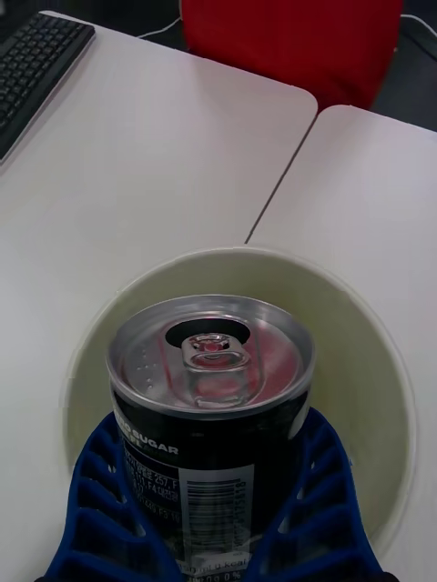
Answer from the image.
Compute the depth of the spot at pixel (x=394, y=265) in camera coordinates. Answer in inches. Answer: ~18.1 in
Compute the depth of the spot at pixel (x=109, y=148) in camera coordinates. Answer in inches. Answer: ~22.4 in
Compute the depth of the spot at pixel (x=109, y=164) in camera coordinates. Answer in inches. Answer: ~21.9 in
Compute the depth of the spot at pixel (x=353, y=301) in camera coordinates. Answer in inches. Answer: ~8.6 in
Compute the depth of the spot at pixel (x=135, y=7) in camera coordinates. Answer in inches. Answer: ~73.7 in
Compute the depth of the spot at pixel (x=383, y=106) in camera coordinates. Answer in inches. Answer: ~60.6 in
